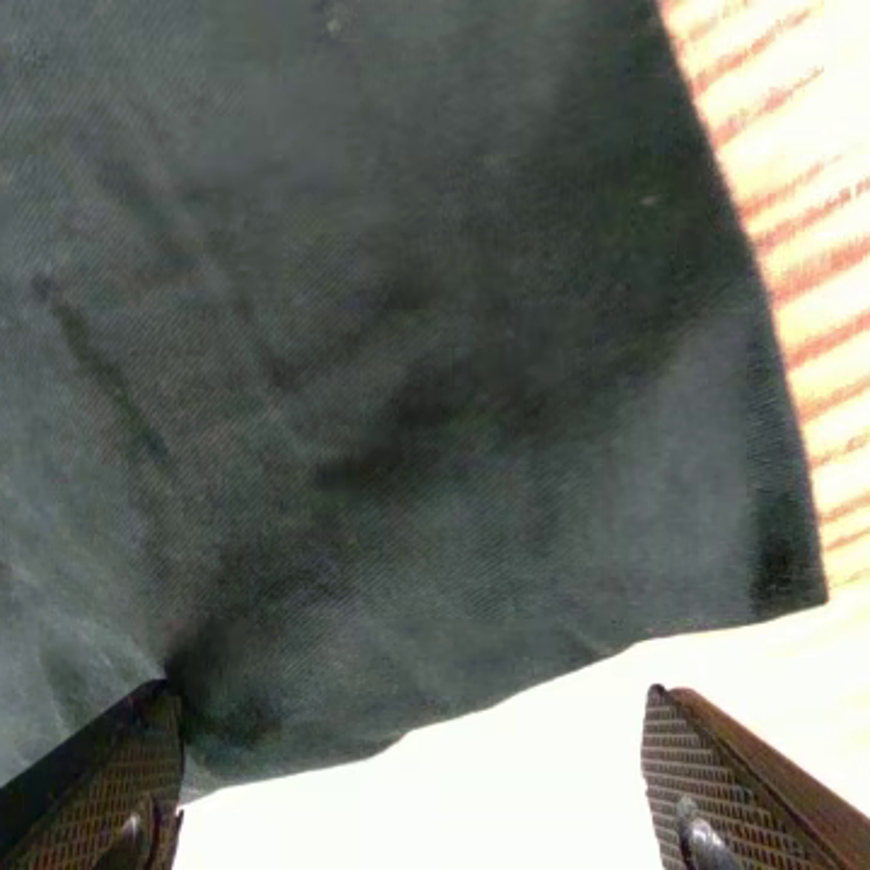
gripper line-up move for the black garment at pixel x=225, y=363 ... left by 2.4 cm, up by 4.0 cm
